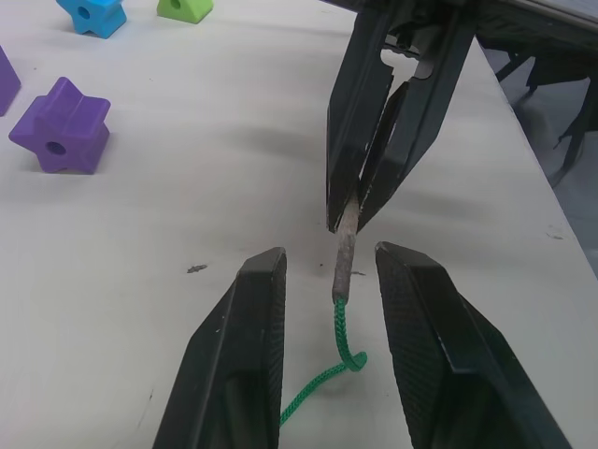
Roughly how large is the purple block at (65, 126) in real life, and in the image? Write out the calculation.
Real size ≈ 3.8 cm
Edges: (42, 170), (83, 94)
Size in the image = √((83 - 42)² + (170 - 94)²) = 86 px
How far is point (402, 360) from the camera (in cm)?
7.7
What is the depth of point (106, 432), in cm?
10.1
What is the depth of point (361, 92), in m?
0.103
